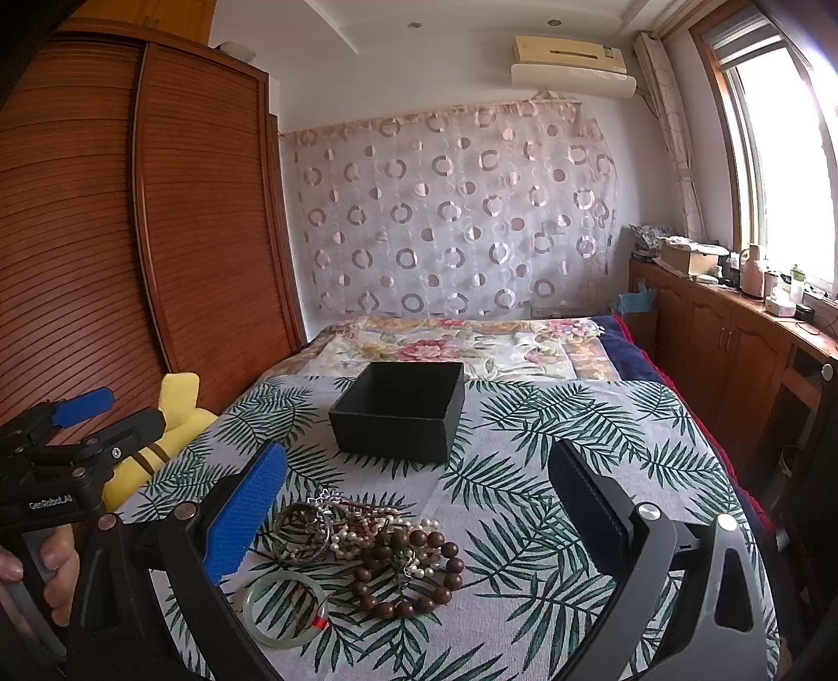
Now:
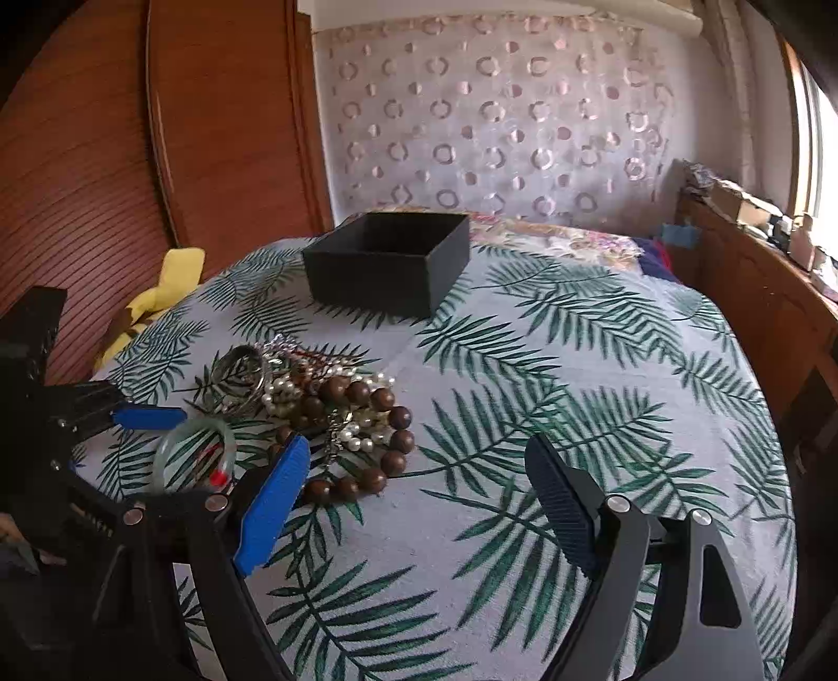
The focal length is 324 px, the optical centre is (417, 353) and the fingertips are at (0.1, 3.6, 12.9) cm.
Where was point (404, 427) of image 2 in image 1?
[454, 556]
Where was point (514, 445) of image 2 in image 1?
[532, 552]
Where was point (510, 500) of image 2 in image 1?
[537, 588]
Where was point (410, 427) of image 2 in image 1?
[458, 554]
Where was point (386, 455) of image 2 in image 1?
[446, 577]
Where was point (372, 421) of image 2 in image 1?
[428, 554]
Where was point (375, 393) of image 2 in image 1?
[429, 536]
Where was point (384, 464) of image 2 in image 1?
[447, 584]
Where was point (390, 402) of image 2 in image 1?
[442, 540]
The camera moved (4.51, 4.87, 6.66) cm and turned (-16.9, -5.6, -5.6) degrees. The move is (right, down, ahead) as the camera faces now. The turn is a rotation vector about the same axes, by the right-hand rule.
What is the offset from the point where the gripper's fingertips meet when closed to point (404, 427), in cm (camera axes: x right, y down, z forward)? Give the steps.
Same point in image 1: (454, 556)
Lens distortion: large, but it mostly cancels out here
Corrected for the turn = (454, 556) rotated by (16.9, 5.6, 5.6) degrees = (466, 446)
Disparity in x = 466 - 404 = 62 px
Pixels from centre = 466 - 417 = 49 px
Depth = (focal length * move right - pixels from centre * move ahead) / disparity = (324 * 4.51 - 49 * 6.66) / 62 = (1461.24 - 326.34) / 62 = 1134.9 / 62 = 18.3 cm
Right of the camera ≈ -0.8 cm
Down from the camera ≈ 4.3 cm
Offset = (right, down, depth) - fingertips = (-0.8, 4.3, 18.3) - (0.1, 3.6, 12.9) = (-0.9, 0.7, 5.4) cm
Between the fingers? no
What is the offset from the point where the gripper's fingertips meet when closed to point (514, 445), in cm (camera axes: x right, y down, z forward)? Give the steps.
Same point in image 1: (532, 552)
Lens distortion: too large to triangulate
Depth ≈ 16.8 cm
Right of the camera ≈ 5.3 cm
Down from the camera ≈ 5.1 cm
Offset = (right, down, depth) - fingertips = (5.3, 5.1, 16.8) - (0.1, 3.6, 12.9) = (5.2, 1.5, 3.9) cm
Between the fingers? no
